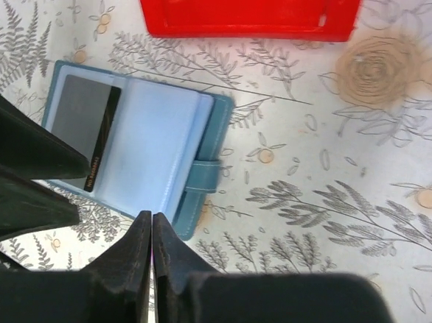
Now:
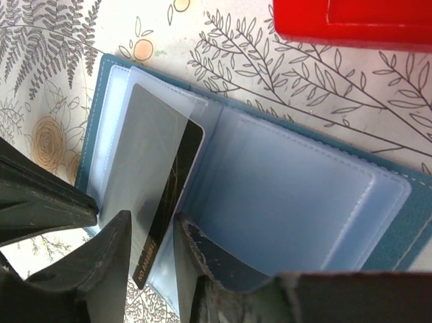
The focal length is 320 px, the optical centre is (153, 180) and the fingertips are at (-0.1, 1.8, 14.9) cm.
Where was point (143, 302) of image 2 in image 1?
[94, 217]
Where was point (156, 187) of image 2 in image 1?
[93, 128]
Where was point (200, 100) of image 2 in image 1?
[117, 77]
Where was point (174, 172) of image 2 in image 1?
[106, 118]
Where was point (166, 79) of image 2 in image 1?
[96, 71]
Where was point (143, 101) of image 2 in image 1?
[75, 83]
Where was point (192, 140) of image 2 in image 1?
[115, 95]
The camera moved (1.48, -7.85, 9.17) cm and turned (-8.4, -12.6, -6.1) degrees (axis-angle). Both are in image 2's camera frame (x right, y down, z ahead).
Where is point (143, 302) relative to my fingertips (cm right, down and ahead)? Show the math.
In image 1: (94, 217)
Lens distortion: small
Without the rotation = (94, 217) rotated by (8.4, 12.6, 6.1) degrees = (164, 167)
Shift in y = 167 - 302 = -135 px
Pixels from centre = 167 - 180 = -13 px
Depth = (focal length × move down - pixels from centre × move ahead) / shift = (320 × (-7.85) - (-13) × 9.17) / (-135) = (-2512 - (-119.21)) / (-135) = -2392.79 / (-135) = 17.7 cm
Right of the camera = (x - centre x) × depth / focal length = (143 - 153) × 17.7 / 320 = -0.6 cm
Down from the camera = (y - centre y) × depth / focal length = (302 - 180) × 17.7 / 320 = 6.7 cm
From the fingertips = (right, down, depth) - fingertips = (-0.6, 6.7, 17.7) - (-0.1, 1.8, 14.9) = (-0.5, 4.9, 2.8) cm
Is that point where the fingertips would close? no
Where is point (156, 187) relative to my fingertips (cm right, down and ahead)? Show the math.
In image 1: (93, 128)
Lens distortion: small
Without the rotation = (93, 128) rotated by (8.4, 12.6, 6.1) degrees = (172, 77)
Shift in y = 77 - 187 = -110 px
Pixels from centre = 77 - 180 = -103 px
Depth = (focal length × move down - pixels from centre × move ahead) / shift = (320 × (-7.85) - (-103) × 9.17) / (-110) = (-2512 - (-944.51)) / (-110) = -1567.49 / (-110) = 14.2 cm
Right of the camera = (x - centre x) × depth / focal length = (156 - 153) × 14.2 / 320 = 0.1 cm
Down from the camera = (y - centre y) × depth / focal length = (187 - 180) × 14.2 / 320 = 0.3 cm
From the fingertips = (right, down, depth) - fingertips = (0.1, 0.3, 14.2) - (-0.1, 1.8, 14.9) = (0.2, -1.5, -0.7) cm
Is that point where the fingertips would close? maybe
